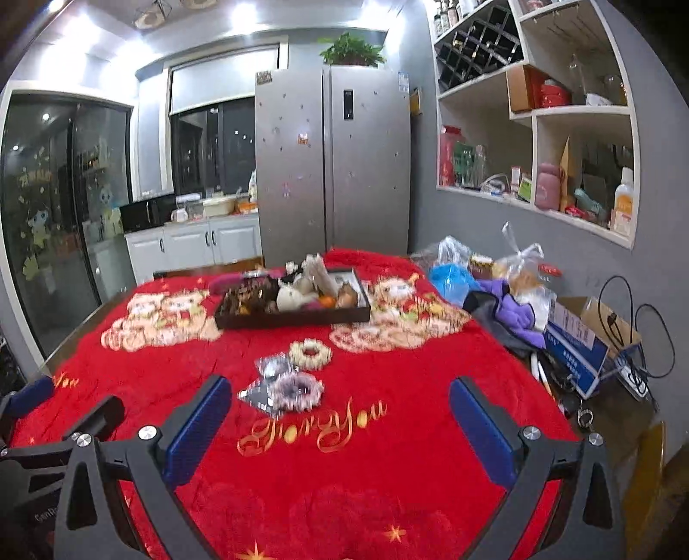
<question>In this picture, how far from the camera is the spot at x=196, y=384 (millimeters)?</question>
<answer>Approximately 358 millimeters</answer>
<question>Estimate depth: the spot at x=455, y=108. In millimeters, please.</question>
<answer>Approximately 995 millimeters</answer>
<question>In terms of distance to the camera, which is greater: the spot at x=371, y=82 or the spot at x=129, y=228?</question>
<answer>The spot at x=129, y=228</answer>
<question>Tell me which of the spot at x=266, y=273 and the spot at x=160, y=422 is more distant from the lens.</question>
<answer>The spot at x=266, y=273</answer>
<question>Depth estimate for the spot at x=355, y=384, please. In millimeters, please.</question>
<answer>Approximately 371 millimeters</answer>
